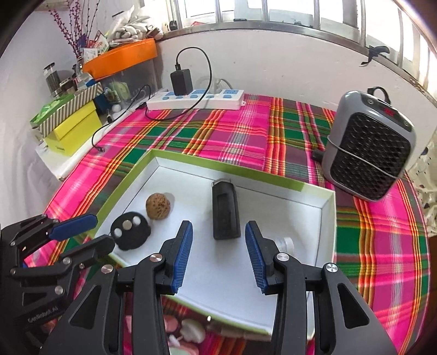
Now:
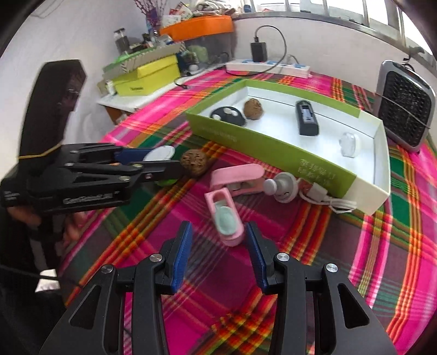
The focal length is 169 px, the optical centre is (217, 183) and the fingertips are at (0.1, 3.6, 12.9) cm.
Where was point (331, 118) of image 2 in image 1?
[263, 192]
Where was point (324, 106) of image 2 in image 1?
[253, 180]
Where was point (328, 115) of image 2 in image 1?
[258, 189]
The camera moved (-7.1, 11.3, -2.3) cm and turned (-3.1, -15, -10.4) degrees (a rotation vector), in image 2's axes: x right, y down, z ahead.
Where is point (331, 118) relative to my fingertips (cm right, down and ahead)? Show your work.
Match in image 1: (263, 192)
Lens distortion: too large to triangulate
Depth ≈ 19.8 cm
Right of the camera ≈ 17.3 cm
Down from the camera ≈ -9.8 cm
From the fingertips = (right, down, depth) − fingertips = (17.3, -9.8, 19.8) − (0.1, 3.6, 12.9) = (17.2, -13.4, 6.9) cm
Would the fingertips close on that exact spot? no
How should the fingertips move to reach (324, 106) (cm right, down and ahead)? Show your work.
Match in image 1: (253, 180)
Lens distortion: too large to triangulate
Depth ≈ 19.3 cm
Right of the camera ≈ 15.9 cm
Down from the camera ≈ -11.4 cm
From the fingertips = (right, down, depth) − fingertips = (15.9, -11.4, 19.3) − (0.1, 3.6, 12.9) = (15.8, -15.0, 6.4) cm
Would the fingertips close on that exact spot? no
